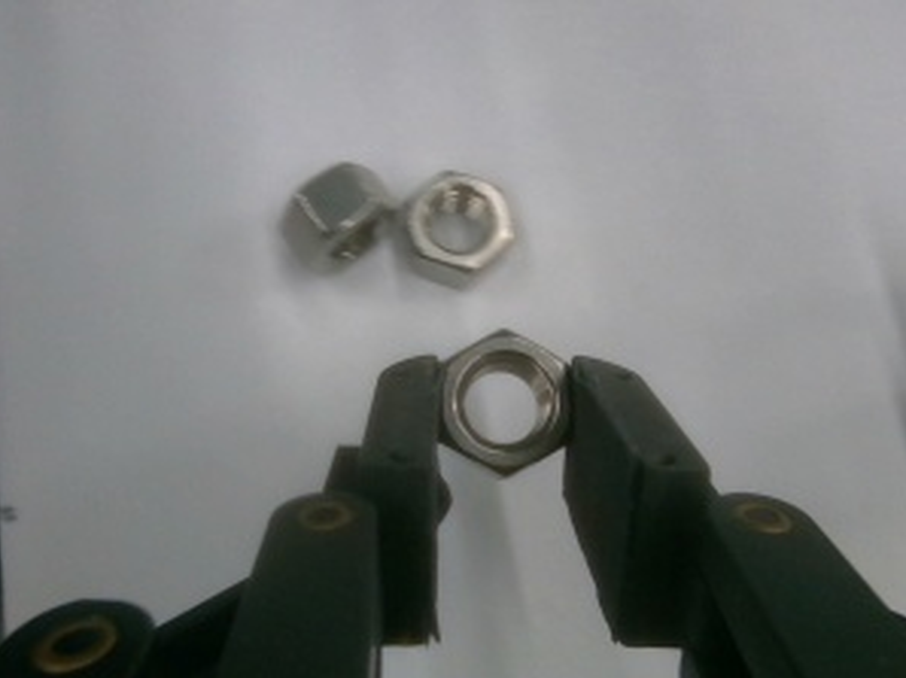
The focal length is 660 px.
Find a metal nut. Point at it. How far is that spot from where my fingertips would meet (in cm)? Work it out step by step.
Where the fingertips would meet: at (494, 415), depth ≈ 11.2 cm
Metal nut: at (503, 354), depth ≈ 9.9 cm
Ahead = object depth - fingertip depth = 9.9 - 11.2 = -1.3 cm
Right of the fingertips ≈ 0.0 cm
Down from the fingertips ≈ -1.0 cm
Total distance = √(ahead² + right² + down²) = √((-1.3)² + 0.0² + (-1.0)²) = 1.6 cm
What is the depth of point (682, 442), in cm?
7.7
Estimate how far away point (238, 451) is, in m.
0.135
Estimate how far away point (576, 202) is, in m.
0.150
